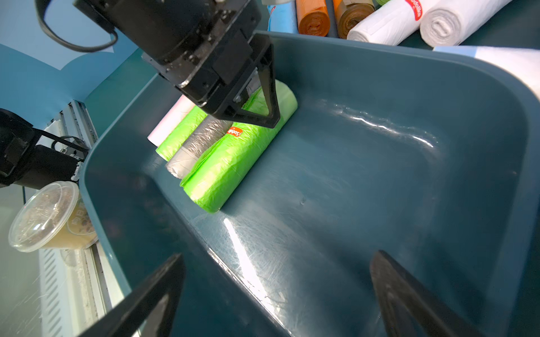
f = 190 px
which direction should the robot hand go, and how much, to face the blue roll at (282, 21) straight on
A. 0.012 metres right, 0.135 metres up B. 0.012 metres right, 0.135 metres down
A. 0.012 metres right, 0.135 metres up
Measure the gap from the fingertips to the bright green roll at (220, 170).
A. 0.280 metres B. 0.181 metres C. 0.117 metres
C. 0.117 metres
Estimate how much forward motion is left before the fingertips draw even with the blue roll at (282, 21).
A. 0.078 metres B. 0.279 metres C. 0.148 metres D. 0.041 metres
B. 0.279 metres
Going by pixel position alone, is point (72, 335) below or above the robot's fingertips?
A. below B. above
A. below
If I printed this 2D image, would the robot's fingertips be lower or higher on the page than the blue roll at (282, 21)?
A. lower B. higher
A. lower
